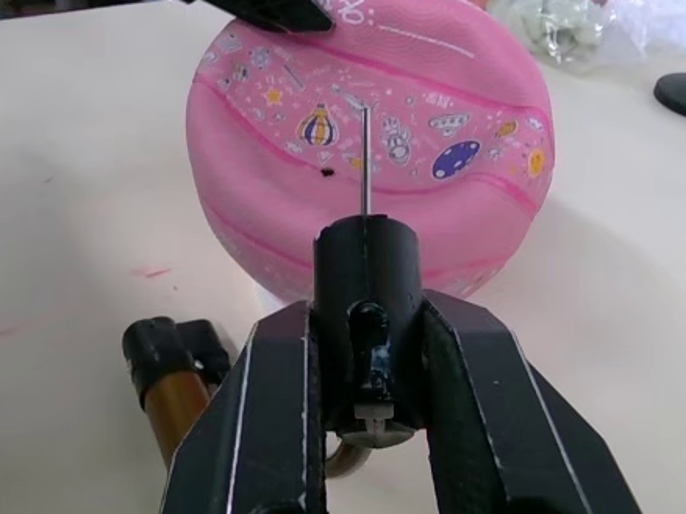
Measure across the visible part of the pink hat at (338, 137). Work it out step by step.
True span ≈ 14.7 cm
Edge pixels: (188, 140), (550, 134)
Apparent span = √((550 − 188)² + (140 − 134)²) = 362 px
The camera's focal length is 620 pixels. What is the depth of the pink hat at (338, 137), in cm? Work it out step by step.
Distance = focal length × true span ÷ apparent span = 620 × 14.7 ÷ 362 = 25.2 cm
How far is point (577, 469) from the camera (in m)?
0.062
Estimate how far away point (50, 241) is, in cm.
37.8
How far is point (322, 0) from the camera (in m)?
0.264
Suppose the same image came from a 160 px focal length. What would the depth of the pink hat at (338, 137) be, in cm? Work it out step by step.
Distance = focal length × true span ÷ apparent span = 160 × 14.7 ÷ 362 = 6.5 cm
